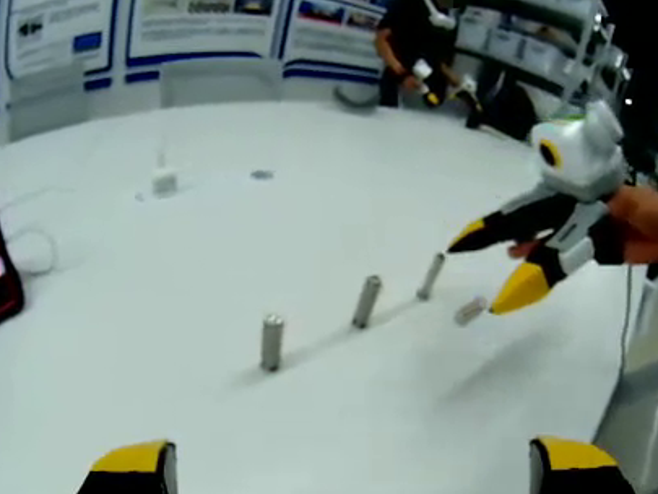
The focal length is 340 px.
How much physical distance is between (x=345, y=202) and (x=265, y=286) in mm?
236

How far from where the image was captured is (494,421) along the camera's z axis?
24.7cm

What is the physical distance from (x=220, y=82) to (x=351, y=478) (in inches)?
43.39

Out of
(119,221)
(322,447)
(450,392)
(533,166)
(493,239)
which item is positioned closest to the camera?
(322,447)

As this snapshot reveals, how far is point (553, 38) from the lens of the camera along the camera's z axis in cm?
255.0

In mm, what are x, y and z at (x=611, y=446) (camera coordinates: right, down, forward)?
(304, 205, 229)

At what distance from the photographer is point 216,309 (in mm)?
308

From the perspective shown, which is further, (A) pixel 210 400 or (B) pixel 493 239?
(B) pixel 493 239

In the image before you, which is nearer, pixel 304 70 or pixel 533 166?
pixel 533 166

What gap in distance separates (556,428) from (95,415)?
40.4 centimetres

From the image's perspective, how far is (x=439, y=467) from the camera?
8.23 inches

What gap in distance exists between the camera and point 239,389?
244mm

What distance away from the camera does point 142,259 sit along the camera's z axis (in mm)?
346

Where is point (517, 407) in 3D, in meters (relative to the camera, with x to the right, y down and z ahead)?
(0.176, 0.146, 0.262)

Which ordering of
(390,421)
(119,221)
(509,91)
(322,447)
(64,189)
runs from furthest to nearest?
(509,91)
(64,189)
(119,221)
(390,421)
(322,447)

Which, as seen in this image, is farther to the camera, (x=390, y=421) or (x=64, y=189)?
(x=64, y=189)

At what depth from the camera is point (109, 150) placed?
1.950ft

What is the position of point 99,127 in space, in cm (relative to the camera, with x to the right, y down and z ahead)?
(-60.4, -33.1, 72.7)

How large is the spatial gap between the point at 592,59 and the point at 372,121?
2.522 m

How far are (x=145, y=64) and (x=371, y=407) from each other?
2121 mm

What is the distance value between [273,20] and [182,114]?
1.497 m

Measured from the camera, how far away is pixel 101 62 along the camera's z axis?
1.421m

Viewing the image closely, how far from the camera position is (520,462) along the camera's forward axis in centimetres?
21.3
